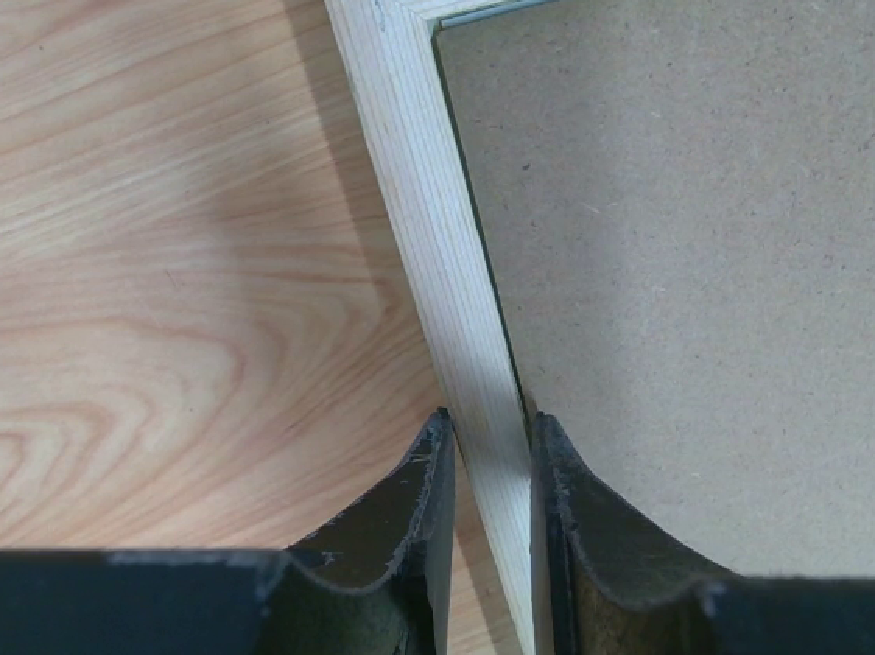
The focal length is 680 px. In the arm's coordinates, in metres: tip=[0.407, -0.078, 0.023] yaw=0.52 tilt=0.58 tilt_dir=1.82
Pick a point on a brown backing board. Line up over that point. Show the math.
Brown backing board: pixel (807, 176)
Spot straight below the gripper: (492, 423)
Offset right in the picture: about 0.069 m
Offset up in the picture: about 0.055 m
Picture right, in the arm's axes = (cos(yaw), sin(yaw)) = (cos(0.52), sin(0.52)) = (0.868, 0.497)
Picture up, in the arm's axes = (-sin(yaw), cos(yaw)) = (-0.497, 0.868)
Move = offset right * picture right + offset up * picture up = 0.069 * (0.868, 0.497) + 0.055 * (-0.497, 0.868) = (0.033, 0.082) m
New position = tip + move = (0.407, -0.078) + (0.033, 0.082) = (0.440, 0.004) m
Distance to move = sqrt(0.033^2 + 0.082^2) = 0.088 m
Lined up already (within 0.02 m)? 0.088 >= 0.02, so no
